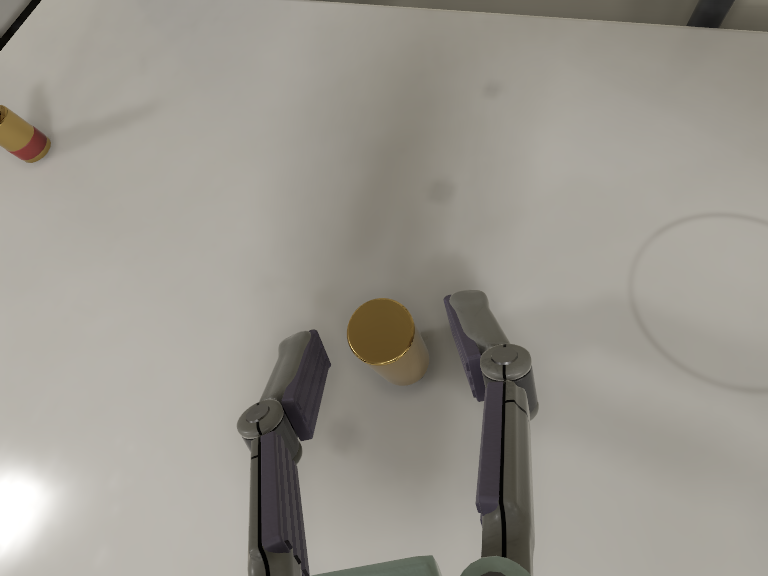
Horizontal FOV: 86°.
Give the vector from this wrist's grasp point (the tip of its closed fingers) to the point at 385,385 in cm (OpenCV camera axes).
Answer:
(0.0, 1.9, 4.0)

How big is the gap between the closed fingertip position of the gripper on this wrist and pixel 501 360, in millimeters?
42

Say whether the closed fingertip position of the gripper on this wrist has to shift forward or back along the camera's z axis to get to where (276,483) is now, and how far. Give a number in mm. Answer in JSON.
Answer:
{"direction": "back", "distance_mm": 43}

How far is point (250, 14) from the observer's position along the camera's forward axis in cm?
27.1

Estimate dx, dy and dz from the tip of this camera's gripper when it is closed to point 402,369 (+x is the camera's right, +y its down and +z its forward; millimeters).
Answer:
(6, 6, 9)

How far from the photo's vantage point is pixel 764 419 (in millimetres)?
138

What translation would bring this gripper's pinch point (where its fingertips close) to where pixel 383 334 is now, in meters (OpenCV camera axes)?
(-0.001, -0.007, -0.001)

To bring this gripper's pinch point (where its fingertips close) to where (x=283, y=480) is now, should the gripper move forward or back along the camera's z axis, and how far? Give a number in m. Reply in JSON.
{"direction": "back", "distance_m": 0.041}

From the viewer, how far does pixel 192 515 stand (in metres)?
0.165

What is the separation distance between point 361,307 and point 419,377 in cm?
4.7

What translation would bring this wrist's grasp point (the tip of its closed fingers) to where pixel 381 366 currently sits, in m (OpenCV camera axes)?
(-0.001, 0.003, -0.002)

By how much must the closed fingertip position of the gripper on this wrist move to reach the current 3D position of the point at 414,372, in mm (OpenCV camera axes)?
(11, 10, 22)

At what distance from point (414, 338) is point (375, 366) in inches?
0.58

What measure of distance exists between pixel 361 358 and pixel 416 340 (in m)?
0.018

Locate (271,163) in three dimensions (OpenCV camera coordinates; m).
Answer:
(-0.060, -0.067, 0.222)

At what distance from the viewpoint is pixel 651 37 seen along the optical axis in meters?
0.202

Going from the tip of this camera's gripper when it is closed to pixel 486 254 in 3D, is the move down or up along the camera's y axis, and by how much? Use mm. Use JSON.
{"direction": "up", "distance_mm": 35}

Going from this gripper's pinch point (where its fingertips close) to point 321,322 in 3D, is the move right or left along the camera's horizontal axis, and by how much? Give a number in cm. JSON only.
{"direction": "left", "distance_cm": 2.8}

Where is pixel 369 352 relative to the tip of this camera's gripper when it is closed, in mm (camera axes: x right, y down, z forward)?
(-5, -1, -2)

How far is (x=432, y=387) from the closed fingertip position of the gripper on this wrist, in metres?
0.044
